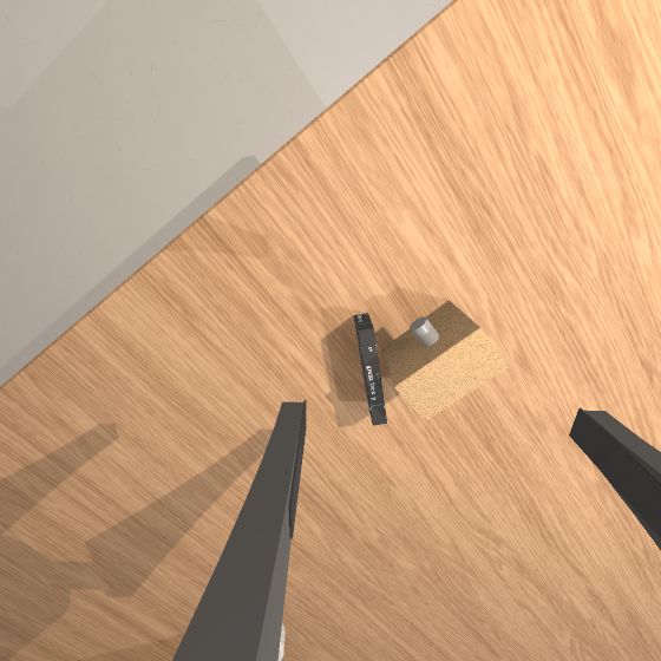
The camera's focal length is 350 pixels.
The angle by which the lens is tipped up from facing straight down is 22 deg.
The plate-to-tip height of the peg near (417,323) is 1.5 centimeters.
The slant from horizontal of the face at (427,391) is 0 deg.
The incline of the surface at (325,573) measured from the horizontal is 0 deg.
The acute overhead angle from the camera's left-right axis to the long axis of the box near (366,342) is 80 deg.
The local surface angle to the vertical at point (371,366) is 90 deg.
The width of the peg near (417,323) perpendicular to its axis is 1.2 centimeters.
